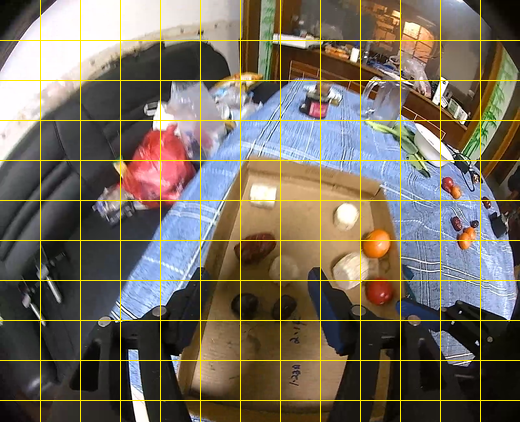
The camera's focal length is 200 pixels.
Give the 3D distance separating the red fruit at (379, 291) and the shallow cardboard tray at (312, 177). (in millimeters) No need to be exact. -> 175
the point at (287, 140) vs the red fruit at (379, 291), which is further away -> point at (287, 140)
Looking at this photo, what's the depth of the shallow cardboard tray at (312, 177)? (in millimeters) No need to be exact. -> 272
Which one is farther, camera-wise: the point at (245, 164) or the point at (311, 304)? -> point at (245, 164)
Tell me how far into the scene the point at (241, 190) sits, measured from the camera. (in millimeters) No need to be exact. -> 263
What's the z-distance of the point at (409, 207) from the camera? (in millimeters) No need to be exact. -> 285
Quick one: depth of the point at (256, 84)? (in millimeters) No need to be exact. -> 986
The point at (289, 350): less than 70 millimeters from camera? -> No.
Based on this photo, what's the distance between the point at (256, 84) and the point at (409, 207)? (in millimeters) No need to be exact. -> 1081
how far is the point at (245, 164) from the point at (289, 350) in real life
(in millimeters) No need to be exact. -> 228
